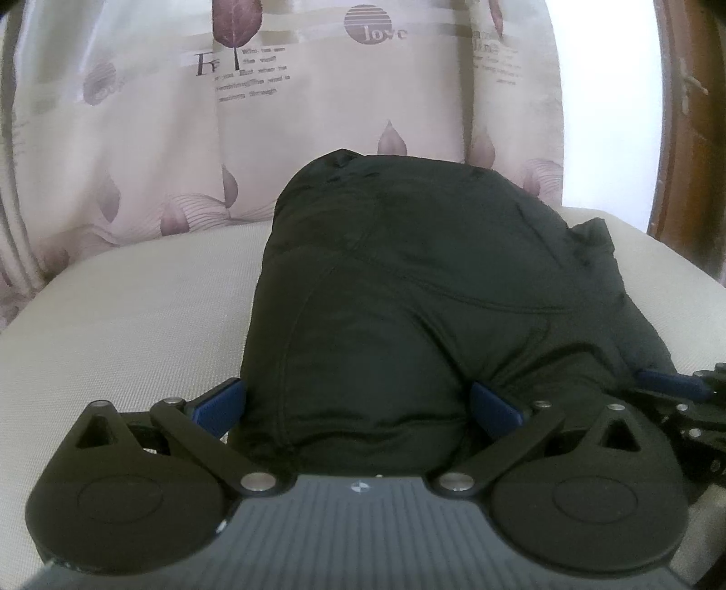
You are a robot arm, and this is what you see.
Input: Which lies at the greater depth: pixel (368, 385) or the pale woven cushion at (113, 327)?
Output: The pale woven cushion at (113, 327).
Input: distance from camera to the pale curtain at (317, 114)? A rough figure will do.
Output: 46 cm.
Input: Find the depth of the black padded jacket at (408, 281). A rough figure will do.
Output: 16 cm.
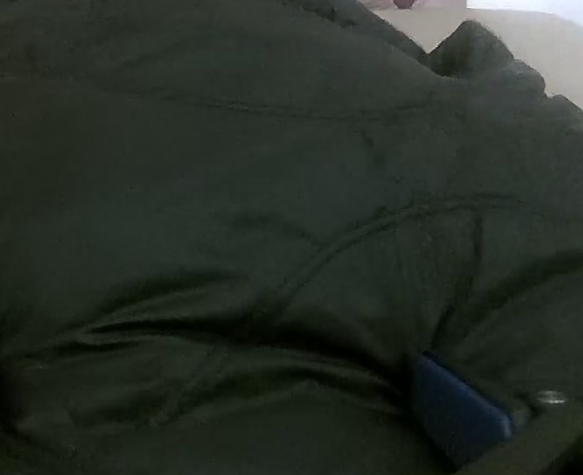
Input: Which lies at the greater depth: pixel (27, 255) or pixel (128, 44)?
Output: Pixel (128, 44).
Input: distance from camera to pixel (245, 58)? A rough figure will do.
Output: 20 cm.
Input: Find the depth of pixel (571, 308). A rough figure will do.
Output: 17 cm.
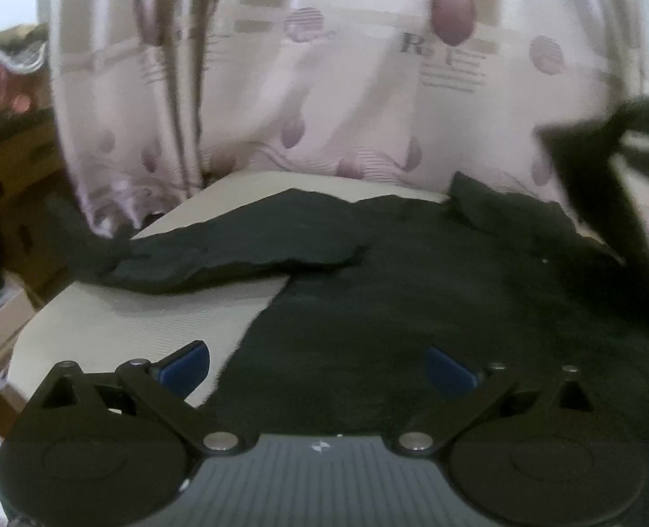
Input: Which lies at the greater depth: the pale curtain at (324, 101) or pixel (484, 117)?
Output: The pale curtain at (324, 101).
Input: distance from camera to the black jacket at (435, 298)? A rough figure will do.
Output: 33 cm.
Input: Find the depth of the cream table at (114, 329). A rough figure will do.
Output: 28 cm.
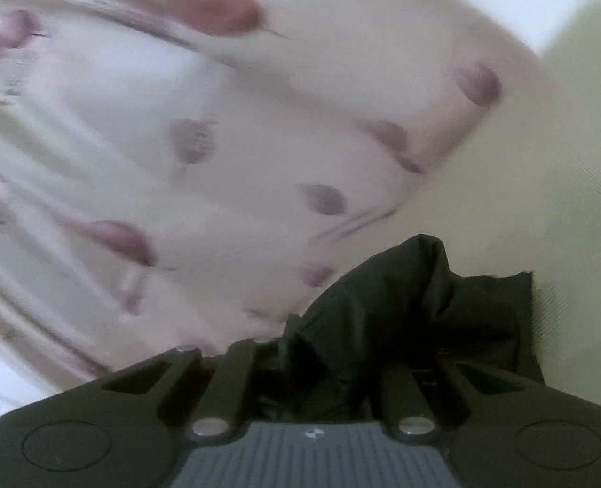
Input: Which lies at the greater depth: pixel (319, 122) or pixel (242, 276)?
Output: Pixel (242, 276).
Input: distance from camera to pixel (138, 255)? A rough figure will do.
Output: 57 cm.
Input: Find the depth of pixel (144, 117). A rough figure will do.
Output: 48 cm.
